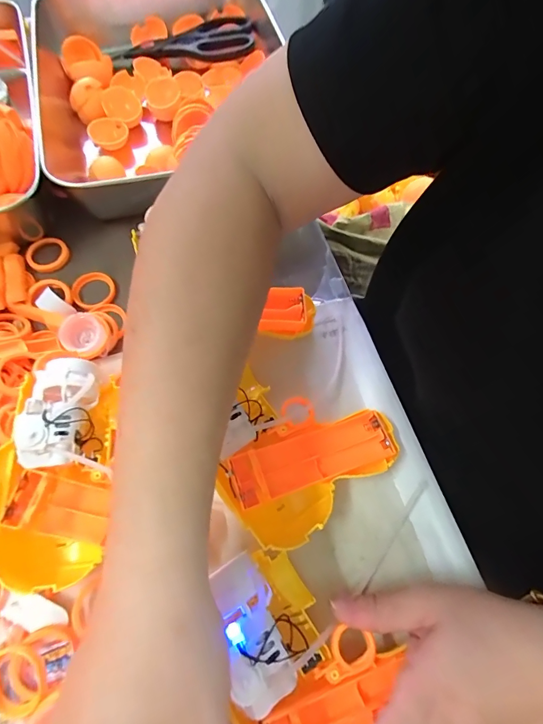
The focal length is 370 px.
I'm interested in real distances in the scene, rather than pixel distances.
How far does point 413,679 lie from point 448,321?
0.744 ft

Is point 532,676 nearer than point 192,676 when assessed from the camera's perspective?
No

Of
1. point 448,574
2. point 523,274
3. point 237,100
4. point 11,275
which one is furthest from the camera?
point 11,275

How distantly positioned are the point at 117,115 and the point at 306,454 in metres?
0.394

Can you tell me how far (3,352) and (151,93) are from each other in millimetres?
306

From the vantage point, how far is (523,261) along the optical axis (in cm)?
27.1

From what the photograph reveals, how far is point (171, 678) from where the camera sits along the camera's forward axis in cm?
12.3

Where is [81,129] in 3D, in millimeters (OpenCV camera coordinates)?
(-205, -250, 400)

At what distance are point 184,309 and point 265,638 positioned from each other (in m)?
0.173

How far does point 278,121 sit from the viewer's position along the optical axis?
186 mm

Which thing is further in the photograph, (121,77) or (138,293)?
(121,77)

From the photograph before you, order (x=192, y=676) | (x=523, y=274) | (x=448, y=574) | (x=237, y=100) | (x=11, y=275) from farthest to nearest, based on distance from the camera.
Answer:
(x=11, y=275)
(x=523, y=274)
(x=448, y=574)
(x=237, y=100)
(x=192, y=676)

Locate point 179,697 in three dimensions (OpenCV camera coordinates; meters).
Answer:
(-0.031, 0.112, 0.123)

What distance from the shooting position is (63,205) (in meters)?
0.345

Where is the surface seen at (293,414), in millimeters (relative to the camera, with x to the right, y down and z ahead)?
(14, 35, 250)

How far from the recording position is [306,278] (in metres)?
0.340

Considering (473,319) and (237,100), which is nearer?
(237,100)

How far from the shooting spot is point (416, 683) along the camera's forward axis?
0.559 feet

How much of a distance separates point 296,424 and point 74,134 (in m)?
0.392

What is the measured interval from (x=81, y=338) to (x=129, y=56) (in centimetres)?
37.7

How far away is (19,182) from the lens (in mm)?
337

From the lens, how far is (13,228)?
308 mm

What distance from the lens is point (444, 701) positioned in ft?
0.544
